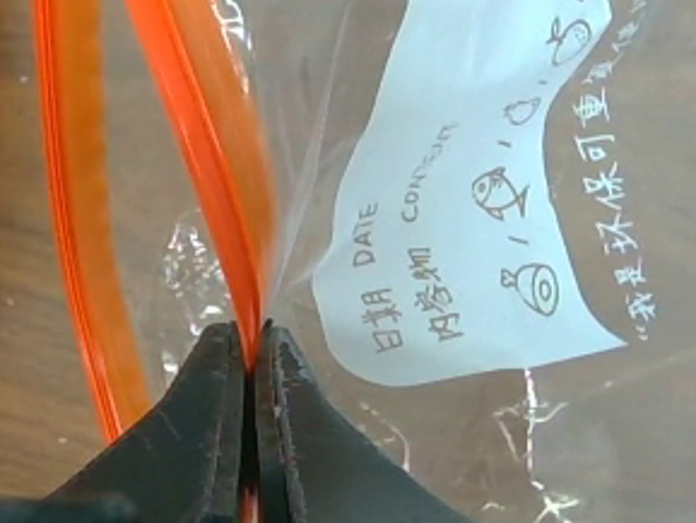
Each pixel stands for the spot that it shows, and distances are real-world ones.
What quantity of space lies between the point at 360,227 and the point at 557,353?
0.220 feet

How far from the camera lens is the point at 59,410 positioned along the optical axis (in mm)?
301

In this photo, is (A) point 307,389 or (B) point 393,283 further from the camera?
(B) point 393,283

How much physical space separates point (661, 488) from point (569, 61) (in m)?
0.125

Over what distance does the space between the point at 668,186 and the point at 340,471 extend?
20.5cm

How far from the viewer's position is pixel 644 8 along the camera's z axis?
263 mm

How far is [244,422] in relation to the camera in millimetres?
110

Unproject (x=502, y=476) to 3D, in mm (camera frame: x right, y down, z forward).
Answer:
(45, 63, 286)

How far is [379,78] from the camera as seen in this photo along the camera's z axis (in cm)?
27.0

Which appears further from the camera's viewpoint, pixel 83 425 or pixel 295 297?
pixel 83 425

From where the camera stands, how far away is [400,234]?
0.274m

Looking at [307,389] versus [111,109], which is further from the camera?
[111,109]

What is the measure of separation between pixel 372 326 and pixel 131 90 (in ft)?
0.332

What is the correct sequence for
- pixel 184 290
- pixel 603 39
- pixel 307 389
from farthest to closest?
pixel 184 290
pixel 603 39
pixel 307 389

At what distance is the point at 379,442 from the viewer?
0.286 metres

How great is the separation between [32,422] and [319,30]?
15.5 centimetres

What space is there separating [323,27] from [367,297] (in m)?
0.078

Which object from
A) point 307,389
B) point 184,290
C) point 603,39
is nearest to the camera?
point 307,389

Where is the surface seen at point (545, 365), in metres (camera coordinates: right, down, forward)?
(0.056, 0.030, 0.280)

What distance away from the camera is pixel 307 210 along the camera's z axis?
0.275 metres

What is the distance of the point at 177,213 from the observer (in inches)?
11.31

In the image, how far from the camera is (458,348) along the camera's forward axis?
27.9 centimetres

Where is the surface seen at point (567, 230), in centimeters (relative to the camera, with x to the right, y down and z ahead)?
(6.1, -0.9, 27.3)
